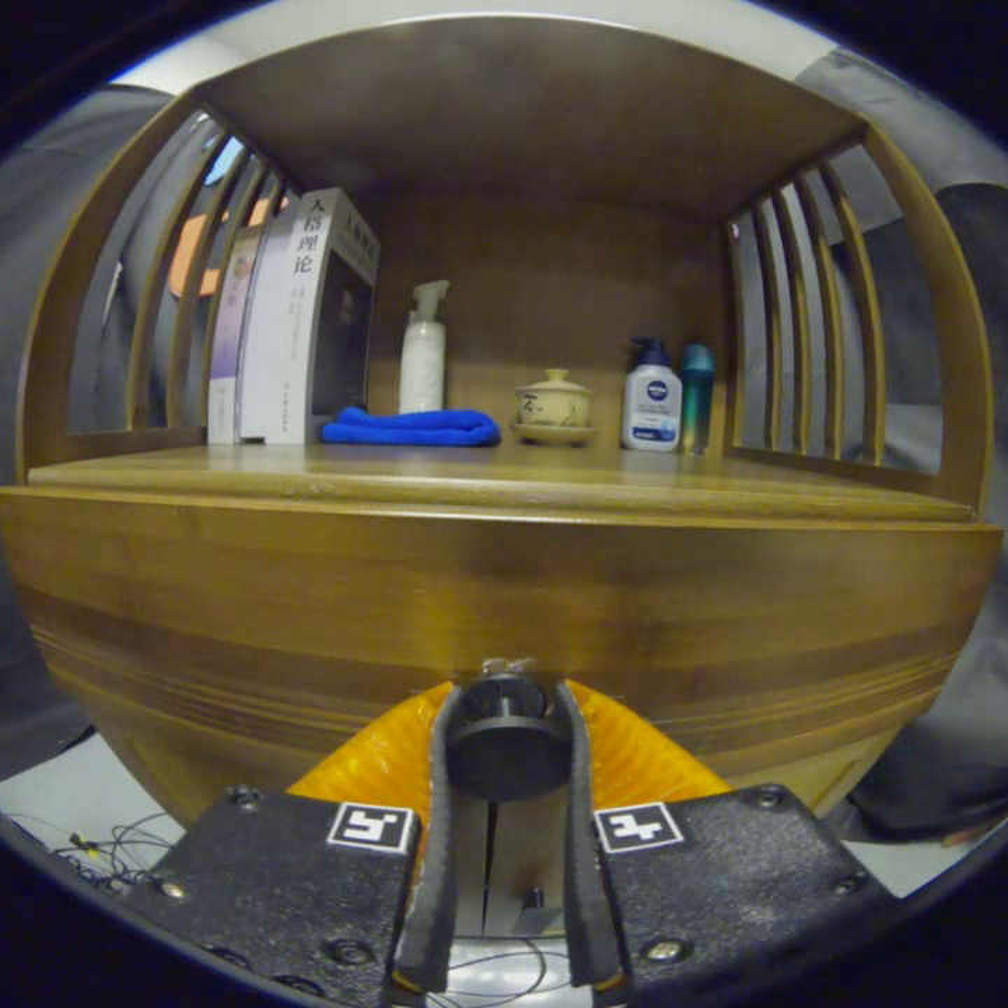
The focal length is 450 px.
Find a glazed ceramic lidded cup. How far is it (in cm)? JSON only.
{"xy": [555, 405], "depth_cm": 40.2}
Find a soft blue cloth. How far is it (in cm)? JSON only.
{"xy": [410, 427], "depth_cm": 34.3}
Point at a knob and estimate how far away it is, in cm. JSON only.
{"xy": [506, 735], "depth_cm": 10.2}
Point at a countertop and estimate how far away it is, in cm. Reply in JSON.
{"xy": [506, 483], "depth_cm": 14.3}
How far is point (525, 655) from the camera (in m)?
0.14
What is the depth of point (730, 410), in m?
0.47
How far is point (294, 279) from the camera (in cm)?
28.4
